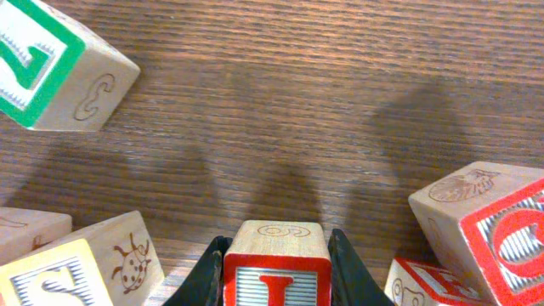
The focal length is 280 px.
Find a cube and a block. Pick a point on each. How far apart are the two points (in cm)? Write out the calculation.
Cube: pixel (278, 270), depth ~ 7.6 cm
Block: pixel (69, 76), depth ~ 7.8 cm
Offset across the image ~ 8.1 cm
Depth offset = 7.8 - 7.6 = 0.2 cm
Distance = sqrt(offset across the image**2 + depth offset**2) = sqrt(8.1**2 + 0.2**2) = 8.1 cm
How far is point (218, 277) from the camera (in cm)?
7.3
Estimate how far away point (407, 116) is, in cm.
10.2
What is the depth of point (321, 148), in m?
0.104
